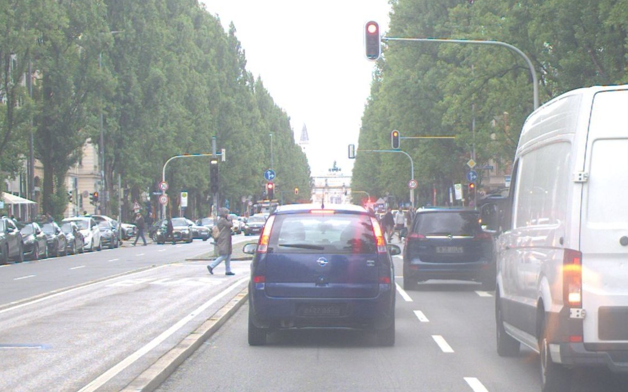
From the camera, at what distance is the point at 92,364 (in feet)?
57.2

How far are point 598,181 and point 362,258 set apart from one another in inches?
267

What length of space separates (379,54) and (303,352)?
27.9m

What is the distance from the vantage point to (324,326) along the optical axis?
21570mm

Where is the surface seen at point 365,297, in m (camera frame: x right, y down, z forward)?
(0.57, 1.12, 20.80)

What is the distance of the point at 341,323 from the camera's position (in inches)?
835

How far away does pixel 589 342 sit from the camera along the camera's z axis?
14.2 m

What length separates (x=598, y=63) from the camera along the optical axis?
66.2 metres

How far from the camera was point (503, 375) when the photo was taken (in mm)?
17668

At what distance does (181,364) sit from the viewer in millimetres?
17609

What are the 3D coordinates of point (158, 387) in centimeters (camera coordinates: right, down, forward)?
(-127, 156, 1535)

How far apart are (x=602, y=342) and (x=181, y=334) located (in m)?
8.50

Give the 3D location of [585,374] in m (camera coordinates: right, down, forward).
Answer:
(2.17, 1.42, 14.99)

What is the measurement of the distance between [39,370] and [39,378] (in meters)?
0.57

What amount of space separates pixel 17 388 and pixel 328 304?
609 cm

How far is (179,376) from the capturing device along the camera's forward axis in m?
16.6

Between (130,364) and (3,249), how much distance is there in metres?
42.9

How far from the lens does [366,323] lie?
70.3ft
